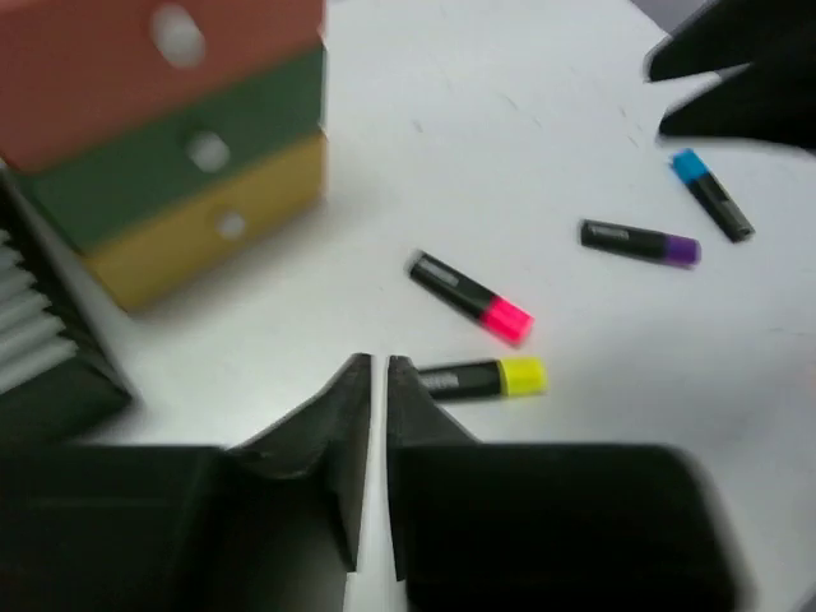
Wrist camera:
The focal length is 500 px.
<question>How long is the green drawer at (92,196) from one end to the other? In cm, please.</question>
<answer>17.9</answer>
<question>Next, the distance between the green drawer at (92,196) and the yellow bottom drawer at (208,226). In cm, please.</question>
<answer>8.6</answer>
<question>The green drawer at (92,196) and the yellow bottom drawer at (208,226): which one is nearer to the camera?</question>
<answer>green drawer</answer>
